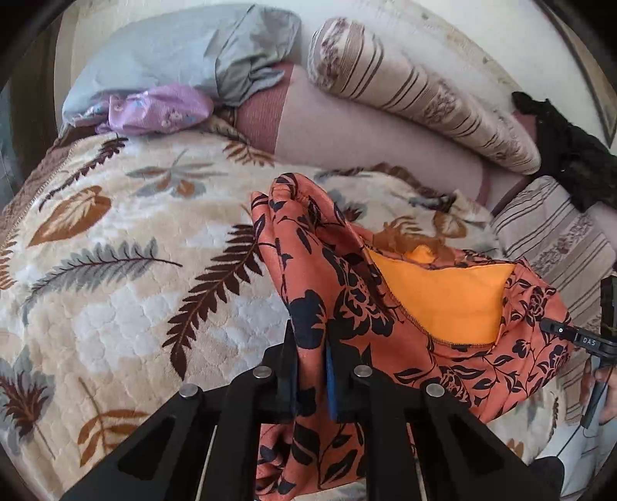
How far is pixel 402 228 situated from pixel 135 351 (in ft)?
1.451

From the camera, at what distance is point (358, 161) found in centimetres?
49.3

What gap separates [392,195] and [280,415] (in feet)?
1.657

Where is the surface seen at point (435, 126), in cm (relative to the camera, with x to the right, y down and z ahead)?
(29.8, -32.5, 42.4)

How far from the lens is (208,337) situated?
20.3cm

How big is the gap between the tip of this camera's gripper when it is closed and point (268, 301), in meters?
0.125

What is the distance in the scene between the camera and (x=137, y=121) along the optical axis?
0.922 ft

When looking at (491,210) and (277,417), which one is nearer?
(277,417)

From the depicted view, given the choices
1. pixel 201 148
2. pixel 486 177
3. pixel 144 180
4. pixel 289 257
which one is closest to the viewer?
pixel 289 257

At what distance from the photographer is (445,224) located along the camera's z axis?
50.2cm

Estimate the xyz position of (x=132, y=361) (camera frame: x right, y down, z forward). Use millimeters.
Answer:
(-159, 87, 157)

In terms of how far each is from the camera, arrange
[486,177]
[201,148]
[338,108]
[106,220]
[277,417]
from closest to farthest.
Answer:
[277,417], [106,220], [201,148], [338,108], [486,177]

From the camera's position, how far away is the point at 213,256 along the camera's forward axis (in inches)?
10.11

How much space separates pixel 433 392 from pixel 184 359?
0.650ft

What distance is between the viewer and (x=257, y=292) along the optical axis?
250 millimetres

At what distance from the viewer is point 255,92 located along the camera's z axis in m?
0.399

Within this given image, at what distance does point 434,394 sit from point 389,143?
0.545 metres

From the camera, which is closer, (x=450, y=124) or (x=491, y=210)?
(x=450, y=124)

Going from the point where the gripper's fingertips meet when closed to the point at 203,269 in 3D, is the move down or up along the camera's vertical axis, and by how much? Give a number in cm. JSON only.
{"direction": "up", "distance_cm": 3.0}

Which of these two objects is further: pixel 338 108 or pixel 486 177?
pixel 486 177

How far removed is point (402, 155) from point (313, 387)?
0.557 meters

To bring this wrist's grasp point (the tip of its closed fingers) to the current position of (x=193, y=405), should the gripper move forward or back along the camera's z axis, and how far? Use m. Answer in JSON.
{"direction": "back", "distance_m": 0.072}

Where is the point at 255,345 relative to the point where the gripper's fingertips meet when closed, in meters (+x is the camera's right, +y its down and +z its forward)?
(-0.050, 0.042, 0.083)

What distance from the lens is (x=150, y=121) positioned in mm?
296

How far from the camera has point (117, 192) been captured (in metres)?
0.261

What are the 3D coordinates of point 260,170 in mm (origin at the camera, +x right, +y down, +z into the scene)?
(-85, -173, 401)

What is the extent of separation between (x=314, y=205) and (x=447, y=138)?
0.574m
